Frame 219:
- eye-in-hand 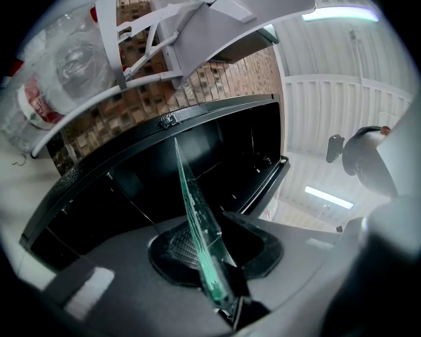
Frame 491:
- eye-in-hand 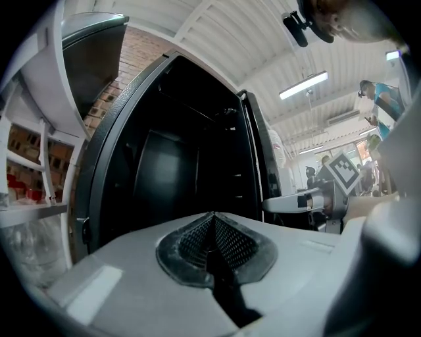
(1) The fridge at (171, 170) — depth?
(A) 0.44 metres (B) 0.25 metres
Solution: (A)
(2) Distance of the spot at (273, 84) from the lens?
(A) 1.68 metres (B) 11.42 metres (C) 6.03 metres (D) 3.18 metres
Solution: (A)
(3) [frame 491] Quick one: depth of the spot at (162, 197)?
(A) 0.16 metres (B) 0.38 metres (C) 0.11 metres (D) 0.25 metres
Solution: (B)
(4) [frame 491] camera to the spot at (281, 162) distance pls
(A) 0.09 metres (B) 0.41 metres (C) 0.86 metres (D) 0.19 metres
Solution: (C)
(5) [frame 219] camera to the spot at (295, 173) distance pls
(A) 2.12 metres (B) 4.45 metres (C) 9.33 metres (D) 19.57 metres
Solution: (A)
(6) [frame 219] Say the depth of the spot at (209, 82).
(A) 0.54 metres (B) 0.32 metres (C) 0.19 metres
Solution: (A)
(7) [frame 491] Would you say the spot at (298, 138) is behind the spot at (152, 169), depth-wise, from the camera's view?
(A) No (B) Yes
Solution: (B)
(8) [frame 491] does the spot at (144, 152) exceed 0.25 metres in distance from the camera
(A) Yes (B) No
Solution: (A)
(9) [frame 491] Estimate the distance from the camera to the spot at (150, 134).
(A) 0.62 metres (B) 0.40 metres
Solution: (B)
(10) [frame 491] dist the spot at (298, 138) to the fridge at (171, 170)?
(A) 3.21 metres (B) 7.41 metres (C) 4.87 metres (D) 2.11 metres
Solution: (C)
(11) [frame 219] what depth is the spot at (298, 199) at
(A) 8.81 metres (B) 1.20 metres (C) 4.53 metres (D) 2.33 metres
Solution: (D)
